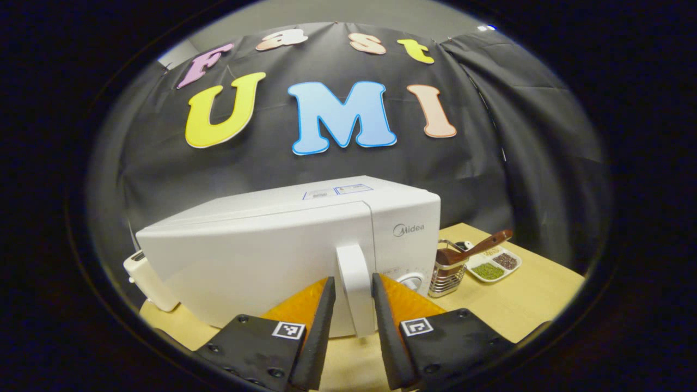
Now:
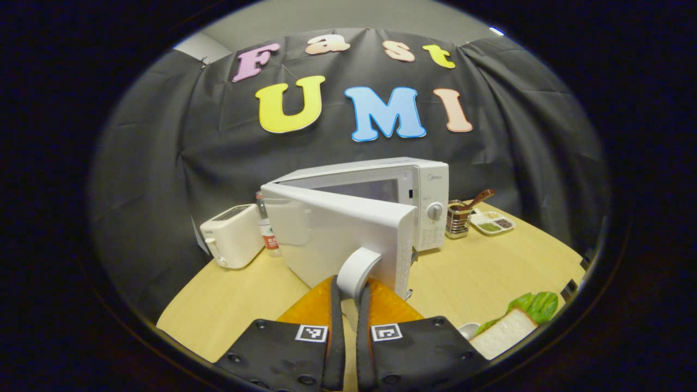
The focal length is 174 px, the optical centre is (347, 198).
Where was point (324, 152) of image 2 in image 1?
[253, 171]
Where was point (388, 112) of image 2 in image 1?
[344, 113]
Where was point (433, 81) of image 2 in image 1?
[407, 76]
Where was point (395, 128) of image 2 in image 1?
[353, 135]
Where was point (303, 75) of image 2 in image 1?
[243, 73]
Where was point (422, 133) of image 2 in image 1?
[392, 140]
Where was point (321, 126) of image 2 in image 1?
[254, 136]
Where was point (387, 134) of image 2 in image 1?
[343, 143]
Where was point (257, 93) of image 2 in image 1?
[191, 100]
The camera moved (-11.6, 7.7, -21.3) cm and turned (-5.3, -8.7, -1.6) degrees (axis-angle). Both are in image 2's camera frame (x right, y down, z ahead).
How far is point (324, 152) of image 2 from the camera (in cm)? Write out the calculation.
Same point in image 1: (253, 171)
Lens distortion: too large to triangulate
Estimated depth: about 73.4 cm
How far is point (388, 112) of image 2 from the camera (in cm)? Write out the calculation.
Same point in image 1: (344, 113)
Lens distortion: too large to triangulate
Estimated depth: about 70.9 cm
